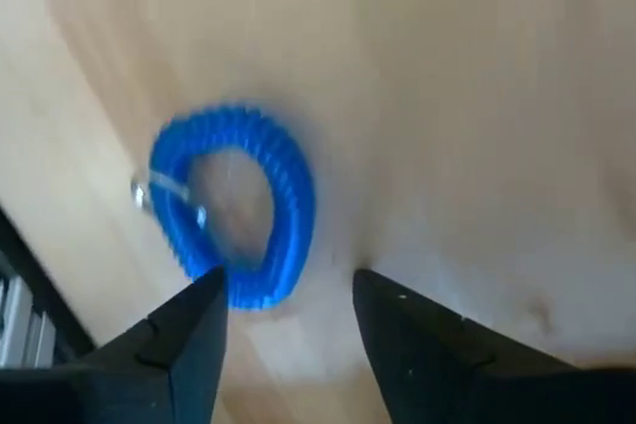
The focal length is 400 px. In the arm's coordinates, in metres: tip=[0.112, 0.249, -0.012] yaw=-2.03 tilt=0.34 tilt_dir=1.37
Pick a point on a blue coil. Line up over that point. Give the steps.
Blue coil: at (239, 202)
Going straight down, the gripper lands at: (299, 284)
Offset right in the image ≈ -0.017 m
Offset up in the image ≈ 0.022 m
Image right, in the arm's axes = (cos(yaw), sin(yaw)) = (cos(-2.03), sin(-2.03)) = (-0.443, -0.896)
Image up, in the arm's axes = (-sin(yaw), cos(yaw)) = (0.896, -0.443)
Move = offset right × image right + offset up × image up = -0.017 × (-0.443, -0.896) + 0.022 × (0.896, -0.443) = (0.027, 0.005) m
Target = tip + move = (0.112, 0.249) + (0.027, 0.005) = (0.139, 0.254) m
Length of the move = √(0.027² + 0.005²) = 0.027 m
Already lined up (within 0.02 m)? 0.027 ≥ 0.02, so no
